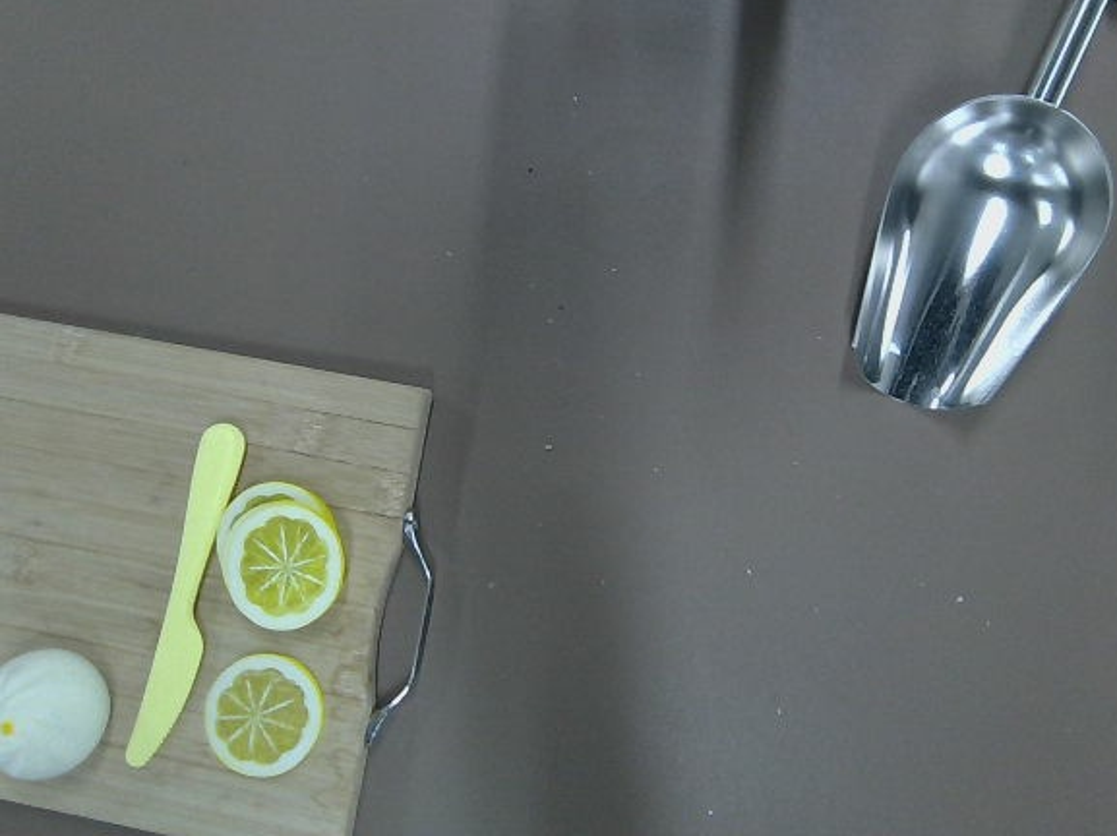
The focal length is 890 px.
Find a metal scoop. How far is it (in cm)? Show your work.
Location: (996, 217)
Endpoints: (953, 112), (1108, 215)
Apparent size = sqrt((1108 - 953)^2 + (215 - 112)^2) = 186 px
True size: about 8.3 cm
Distance from the camera = focal length * true size / apparent size = 890 * 8.3 / 186 = 39.7 cm
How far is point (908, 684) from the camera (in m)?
0.44
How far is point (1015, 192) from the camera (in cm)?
40.4
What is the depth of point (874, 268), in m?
0.43
